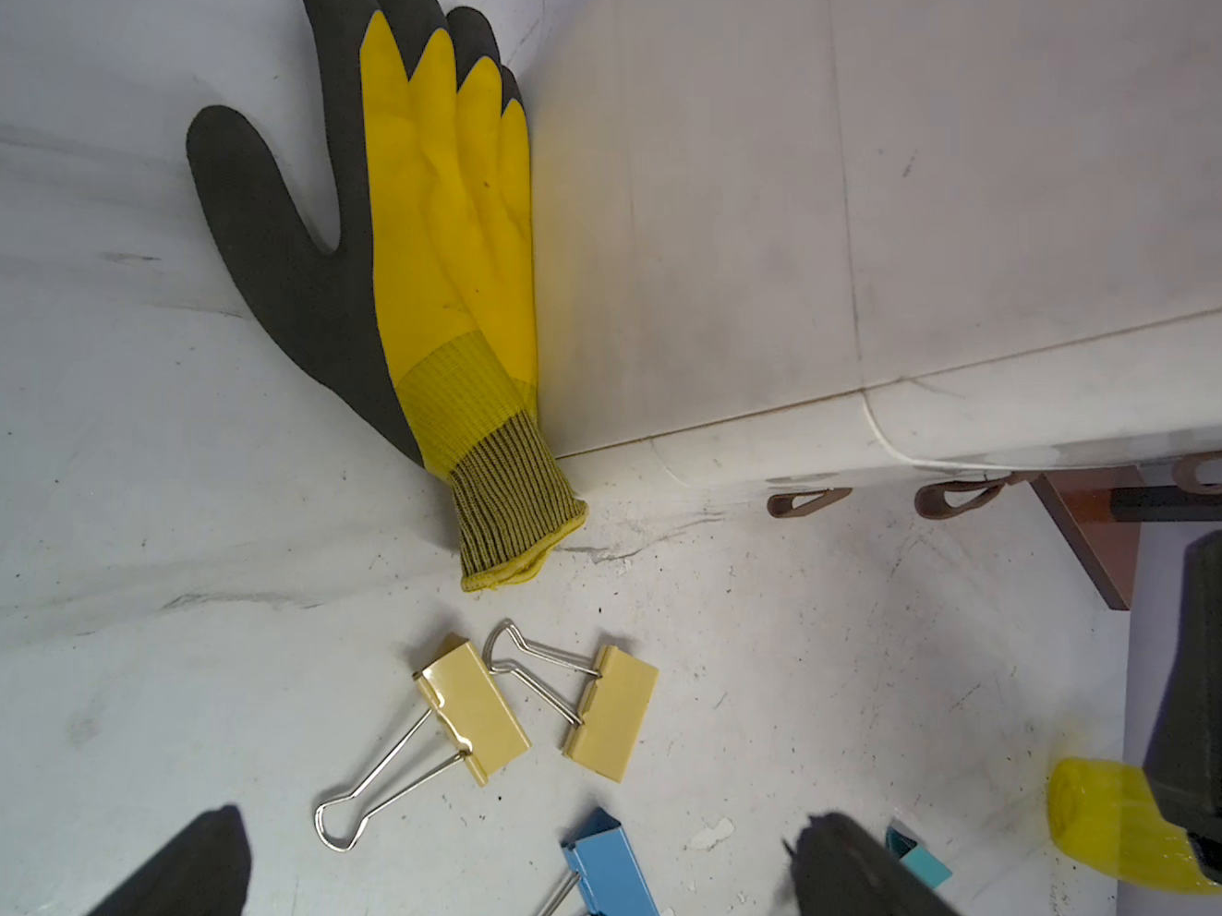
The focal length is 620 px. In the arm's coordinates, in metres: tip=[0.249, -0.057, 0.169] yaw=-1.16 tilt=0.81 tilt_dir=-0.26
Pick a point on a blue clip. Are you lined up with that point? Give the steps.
Blue clip: at (611, 876)
Going straight down, the gripper lands at: (296, 697)
Gap right in the image ≈ 0.136 m
Gap up in the image ≈ -0.085 m
Image right, in the arm's axes = (cos(yaw), sin(yaw)) = (cos(-1.16), sin(-1.16)) = (0.399, -0.917)
Image up, in the arm's axes = (-sin(yaw), cos(yaw)) = (0.917, 0.399)
Move = gap right × image right + gap up × image up = 0.136 × (0.399, -0.917) + (-0.085) × (0.917, 0.399) = (-0.024, -0.159) m
Target = tip + move = (0.249, -0.057) + (-0.024, -0.159) = (0.225, -0.216) m
Distance to move = √((-0.024)² + (-0.159)²) = 0.161 m
Lined up (within 0.02 m)? 0.161 ≥ 0.02, so no
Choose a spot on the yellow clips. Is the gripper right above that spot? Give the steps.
Yellow clips: at (474, 713)
Going straight down, the gripper lands at: (296, 697)
Gap right in the image ≈ 0.064 m
Gap up in the image ≈ -0.010 m
Image right, in the arm's axes = (cos(yaw), sin(yaw)) = (cos(-1.16), sin(-1.16)) = (0.399, -0.917)
Image up, in the arm's axes = (-sin(yaw), cos(yaw)) = (0.917, 0.399)
Move = gap right × image right + gap up × image up = 0.064 × (0.399, -0.917) + (-0.010) × (0.917, 0.399) = (0.016, -0.063) m
Target = tip + move = (0.249, -0.057) + (0.016, -0.063) = (0.265, -0.120) m
Distance to move = √(0.016² + (-0.063)²) = 0.065 m
Lined up (within 0.02 m)? 0.065 ≥ 0.02, so no
